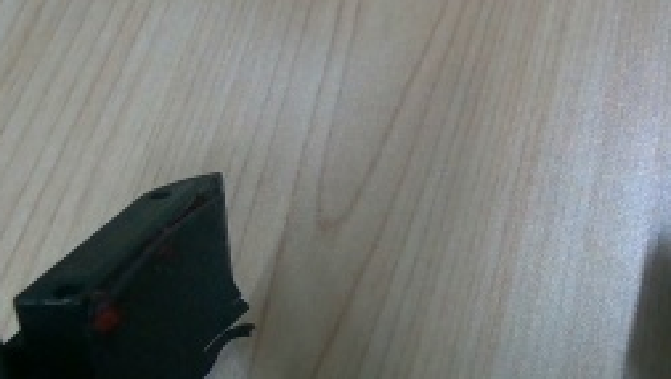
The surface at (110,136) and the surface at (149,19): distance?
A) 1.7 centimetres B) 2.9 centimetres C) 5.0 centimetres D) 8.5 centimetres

B

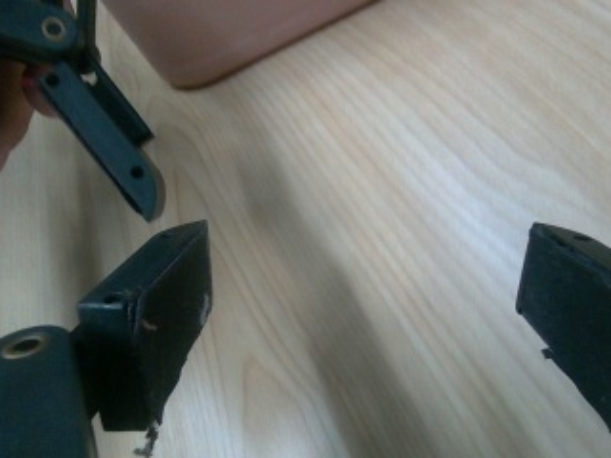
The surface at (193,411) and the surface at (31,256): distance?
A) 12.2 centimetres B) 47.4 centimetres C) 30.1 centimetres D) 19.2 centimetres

A

